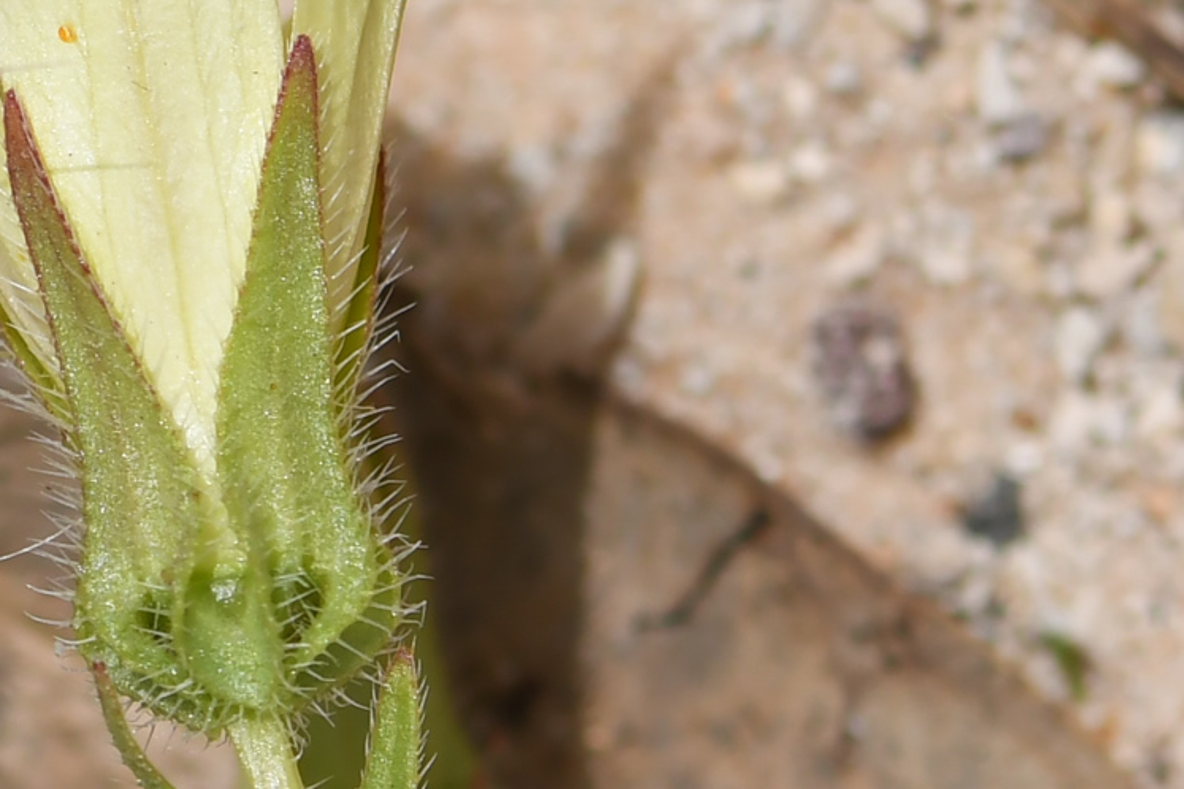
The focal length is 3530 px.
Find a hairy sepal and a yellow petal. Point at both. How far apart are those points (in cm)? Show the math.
Hairy sepal: pixel (298, 425), depth ≈ 6.3 cm
Yellow petal: pixel (137, 38), depth ≈ 6.4 cm
Difference across the image ≈ 0.8 cm
Depth difference = 6.4 - 6.3 = 0.1 cm
Straight-line distance = sqrt(difference across the image^2 + depth difference^2) = sqrt(0.8^2 + 0.1^2) = 0.8 cm
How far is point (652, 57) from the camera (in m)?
0.083
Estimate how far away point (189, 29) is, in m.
0.064
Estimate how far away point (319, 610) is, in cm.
6.4
